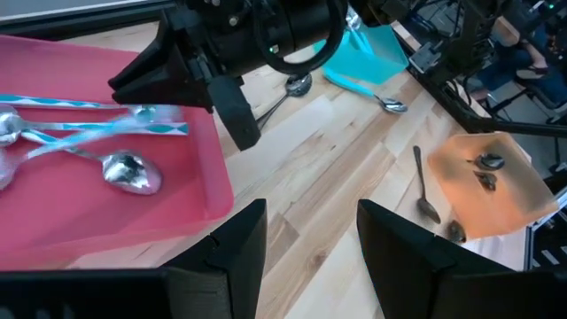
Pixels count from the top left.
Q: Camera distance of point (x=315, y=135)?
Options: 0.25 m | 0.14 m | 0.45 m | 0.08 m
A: 0.45 m
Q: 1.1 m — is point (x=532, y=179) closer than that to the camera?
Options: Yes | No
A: Yes
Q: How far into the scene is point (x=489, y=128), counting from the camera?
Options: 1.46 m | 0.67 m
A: 0.67 m
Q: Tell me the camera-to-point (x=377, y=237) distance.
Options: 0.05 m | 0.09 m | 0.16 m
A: 0.09 m
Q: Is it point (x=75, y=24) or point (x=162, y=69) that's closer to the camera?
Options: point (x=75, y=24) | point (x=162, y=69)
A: point (x=162, y=69)
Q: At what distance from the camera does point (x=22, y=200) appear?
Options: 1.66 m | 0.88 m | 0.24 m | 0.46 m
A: 0.24 m
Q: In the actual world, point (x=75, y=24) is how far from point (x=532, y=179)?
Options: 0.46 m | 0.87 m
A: 0.87 m
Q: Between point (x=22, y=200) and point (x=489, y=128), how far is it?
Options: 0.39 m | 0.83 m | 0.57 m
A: 0.83 m
